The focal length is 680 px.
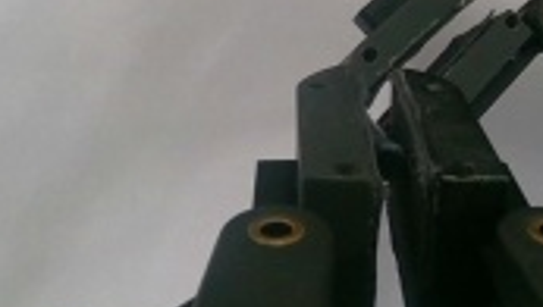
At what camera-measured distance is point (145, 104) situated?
0.758ft

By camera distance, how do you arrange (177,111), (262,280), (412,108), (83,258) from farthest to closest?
1. (177,111)
2. (83,258)
3. (412,108)
4. (262,280)

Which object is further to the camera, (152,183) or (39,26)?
(39,26)

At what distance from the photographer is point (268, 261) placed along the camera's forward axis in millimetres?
71

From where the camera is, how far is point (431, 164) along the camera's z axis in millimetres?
81

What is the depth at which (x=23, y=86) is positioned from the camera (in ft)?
0.720

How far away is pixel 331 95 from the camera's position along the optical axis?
0.105 m

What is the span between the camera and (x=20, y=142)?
0.679 ft

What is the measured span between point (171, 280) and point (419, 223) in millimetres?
127

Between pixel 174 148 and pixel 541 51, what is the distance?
12.2 cm

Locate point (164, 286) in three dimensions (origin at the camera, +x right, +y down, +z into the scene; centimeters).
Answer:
(-3.0, 3.7, 19.5)

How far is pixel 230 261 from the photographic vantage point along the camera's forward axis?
7.1cm

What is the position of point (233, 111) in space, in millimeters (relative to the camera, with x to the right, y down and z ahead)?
(-13, -15, 243)

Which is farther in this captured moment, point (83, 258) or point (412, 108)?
point (83, 258)

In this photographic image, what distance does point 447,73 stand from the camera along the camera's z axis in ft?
0.482

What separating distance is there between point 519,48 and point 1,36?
167 millimetres

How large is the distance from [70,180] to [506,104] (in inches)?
7.48

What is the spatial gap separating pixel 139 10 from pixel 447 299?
20.1 cm

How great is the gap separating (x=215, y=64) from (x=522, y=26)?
0.133m

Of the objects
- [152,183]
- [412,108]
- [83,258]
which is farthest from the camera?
[152,183]

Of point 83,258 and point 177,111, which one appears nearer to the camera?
point 83,258

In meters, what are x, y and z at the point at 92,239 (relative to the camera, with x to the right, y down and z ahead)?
(-0.050, 0.024, 0.197)

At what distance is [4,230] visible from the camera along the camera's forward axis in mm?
190
